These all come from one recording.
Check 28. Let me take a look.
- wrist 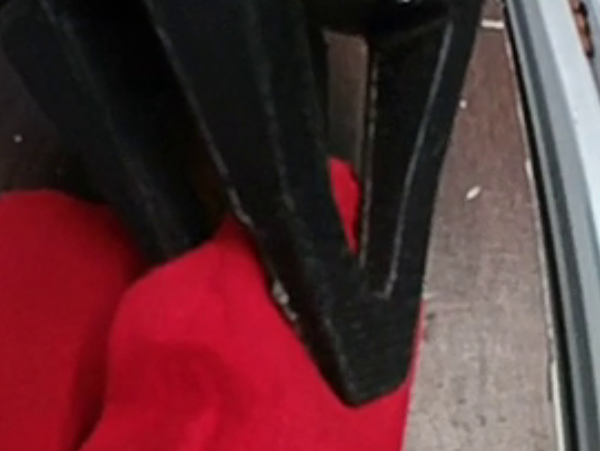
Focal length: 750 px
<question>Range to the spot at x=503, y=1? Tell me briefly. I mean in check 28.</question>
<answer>Roughly 20.7 centimetres from the viewpoint.</answer>
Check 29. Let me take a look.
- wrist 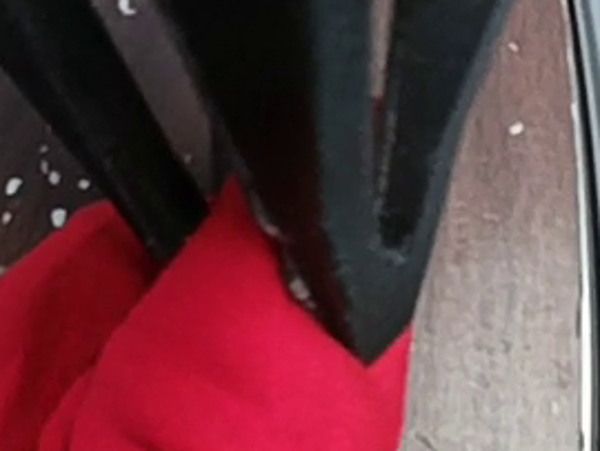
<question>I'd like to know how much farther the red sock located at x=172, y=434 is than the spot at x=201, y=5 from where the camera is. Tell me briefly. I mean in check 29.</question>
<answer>Something like 2.2 centimetres.</answer>
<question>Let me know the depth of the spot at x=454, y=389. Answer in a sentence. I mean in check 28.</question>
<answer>It's about 13.7 centimetres away.</answer>
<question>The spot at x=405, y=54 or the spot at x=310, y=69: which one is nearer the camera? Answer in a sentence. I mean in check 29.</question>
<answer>That's the spot at x=310, y=69.</answer>
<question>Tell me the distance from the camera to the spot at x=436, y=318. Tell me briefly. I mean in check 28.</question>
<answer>Around 14.5 centimetres.</answer>
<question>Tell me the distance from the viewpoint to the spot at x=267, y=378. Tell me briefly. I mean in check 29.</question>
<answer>About 8.9 centimetres from the camera.</answer>
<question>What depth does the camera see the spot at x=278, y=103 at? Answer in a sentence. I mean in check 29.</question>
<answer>I'd estimate 6.9 centimetres.</answer>
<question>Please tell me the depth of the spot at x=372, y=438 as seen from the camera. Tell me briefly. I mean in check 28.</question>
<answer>About 10.6 centimetres.</answer>
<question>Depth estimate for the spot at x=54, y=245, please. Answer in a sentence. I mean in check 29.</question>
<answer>The spot at x=54, y=245 sits about 12.5 centimetres away.</answer>
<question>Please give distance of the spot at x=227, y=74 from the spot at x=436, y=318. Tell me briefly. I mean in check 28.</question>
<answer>Roughly 7.5 centimetres in a straight line.</answer>
